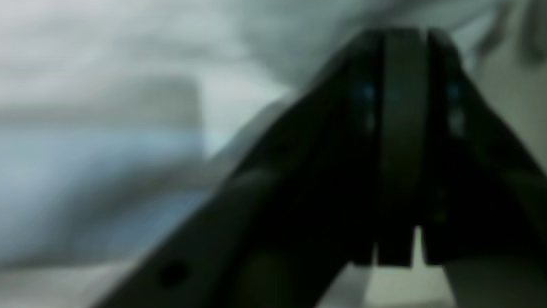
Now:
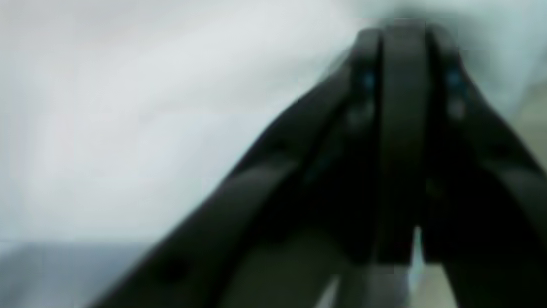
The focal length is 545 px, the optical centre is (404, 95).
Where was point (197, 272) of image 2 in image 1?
on the gripper
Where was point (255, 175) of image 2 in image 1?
on the gripper
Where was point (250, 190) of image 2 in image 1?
on the gripper
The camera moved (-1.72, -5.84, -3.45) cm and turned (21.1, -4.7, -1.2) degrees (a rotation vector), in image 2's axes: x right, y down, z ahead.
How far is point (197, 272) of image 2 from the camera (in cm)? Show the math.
Match in image 1: it moves with the camera, so can't triangulate
Depth: about 6.1 cm
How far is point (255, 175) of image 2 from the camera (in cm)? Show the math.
Match in image 1: it moves with the camera, so can't triangulate
Depth: about 7.8 cm
